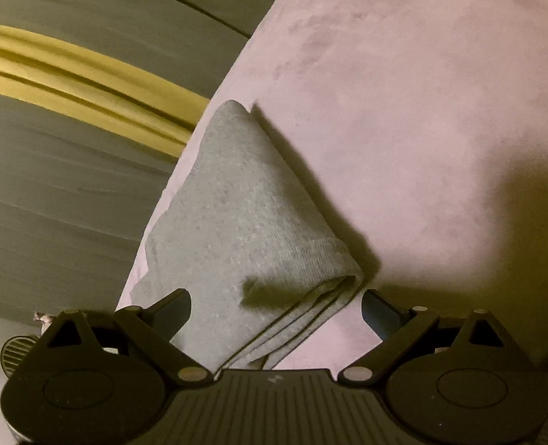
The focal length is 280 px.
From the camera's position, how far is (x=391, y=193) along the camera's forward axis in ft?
0.49

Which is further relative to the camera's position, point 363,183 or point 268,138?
point 268,138

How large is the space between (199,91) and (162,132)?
0.23m

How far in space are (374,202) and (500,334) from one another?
0.356ft

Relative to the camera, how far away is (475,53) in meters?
0.11

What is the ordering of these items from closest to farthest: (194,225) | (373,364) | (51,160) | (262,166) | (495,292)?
(373,364) → (495,292) → (262,166) → (194,225) → (51,160)

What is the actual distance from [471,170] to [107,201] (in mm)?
1370

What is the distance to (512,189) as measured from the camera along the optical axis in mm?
95

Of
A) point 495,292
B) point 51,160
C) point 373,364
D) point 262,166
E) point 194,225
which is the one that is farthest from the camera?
point 51,160

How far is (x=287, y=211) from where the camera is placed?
180 mm

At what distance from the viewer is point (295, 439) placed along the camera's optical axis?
3.9cm

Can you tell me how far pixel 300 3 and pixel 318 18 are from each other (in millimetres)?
81

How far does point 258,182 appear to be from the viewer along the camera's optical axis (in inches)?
8.29

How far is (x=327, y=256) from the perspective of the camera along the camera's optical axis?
5.80 inches

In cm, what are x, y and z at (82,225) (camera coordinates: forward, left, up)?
(117.2, 95.4, -1.1)

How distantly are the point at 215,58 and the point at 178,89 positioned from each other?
0.647 feet

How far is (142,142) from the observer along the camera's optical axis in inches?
42.54

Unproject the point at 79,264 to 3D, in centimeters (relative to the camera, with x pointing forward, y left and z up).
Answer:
(128.4, 108.8, -22.8)

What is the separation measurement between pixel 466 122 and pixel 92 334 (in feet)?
0.60

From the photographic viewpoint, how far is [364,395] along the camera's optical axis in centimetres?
4.9

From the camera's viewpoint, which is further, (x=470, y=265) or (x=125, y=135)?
(x=125, y=135)

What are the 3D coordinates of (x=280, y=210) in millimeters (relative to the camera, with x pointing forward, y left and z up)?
(183, -4, 8)
